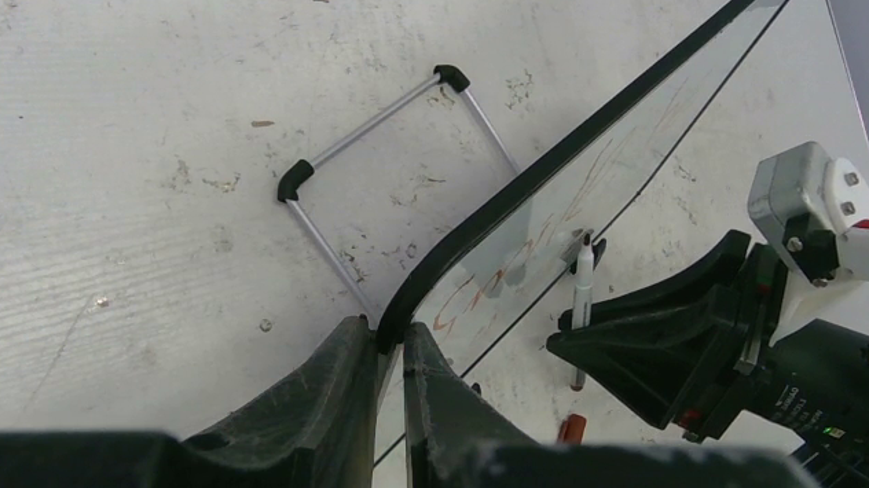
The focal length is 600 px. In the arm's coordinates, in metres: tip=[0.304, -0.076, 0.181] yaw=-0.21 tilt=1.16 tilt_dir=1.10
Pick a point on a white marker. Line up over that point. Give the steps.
White marker: pixel (583, 285)
Going straight down, the gripper lands at: (225, 356)
Offset right in the image ≈ 0.196 m
Offset up in the image ≈ 0.047 m
Image right, in the arm's axes = (cos(yaw), sin(yaw)) = (cos(-0.21), sin(-0.21)) = (0.978, -0.208)
Image up, in the arm's axes = (-sin(yaw), cos(yaw)) = (0.208, 0.978)
Move = offset right × image right + offset up × image up = 0.196 × (0.978, -0.208) + 0.047 × (0.208, 0.978) = (0.201, 0.005) m
New position = tip + move = (0.304, -0.076) + (0.201, 0.005) = (0.505, -0.071) m
Length of the move = √(0.201² + 0.005²) = 0.201 m
Lined up before the move (within 0.02 m)? 0.201 ≥ 0.02, so no
